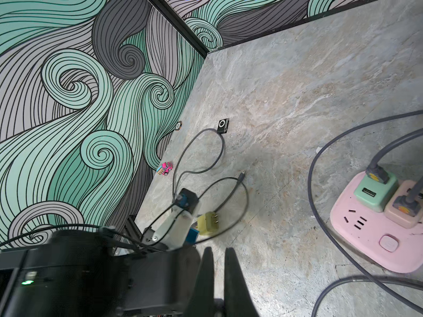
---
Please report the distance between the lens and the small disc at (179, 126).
703 mm
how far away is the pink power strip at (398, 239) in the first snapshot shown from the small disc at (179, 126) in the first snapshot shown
643 mm
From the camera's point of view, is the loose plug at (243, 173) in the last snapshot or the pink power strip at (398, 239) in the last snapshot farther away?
The loose plug
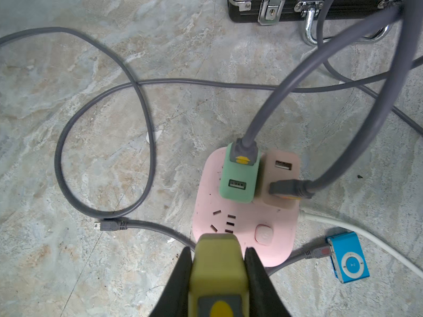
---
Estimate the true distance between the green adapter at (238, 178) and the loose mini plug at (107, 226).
153 mm
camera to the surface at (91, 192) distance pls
205 mm
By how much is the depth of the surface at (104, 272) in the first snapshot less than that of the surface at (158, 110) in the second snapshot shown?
43 mm
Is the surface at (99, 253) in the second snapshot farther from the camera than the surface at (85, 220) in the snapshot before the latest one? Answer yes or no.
No
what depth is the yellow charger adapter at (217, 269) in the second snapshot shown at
76 mm
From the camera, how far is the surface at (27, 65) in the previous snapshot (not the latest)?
483 mm
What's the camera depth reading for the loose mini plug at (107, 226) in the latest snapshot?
191 mm
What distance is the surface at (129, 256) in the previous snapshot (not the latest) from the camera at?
187 mm
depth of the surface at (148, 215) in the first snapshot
632 mm
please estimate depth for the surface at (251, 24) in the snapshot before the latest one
569 mm
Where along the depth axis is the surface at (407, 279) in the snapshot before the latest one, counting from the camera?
207 mm
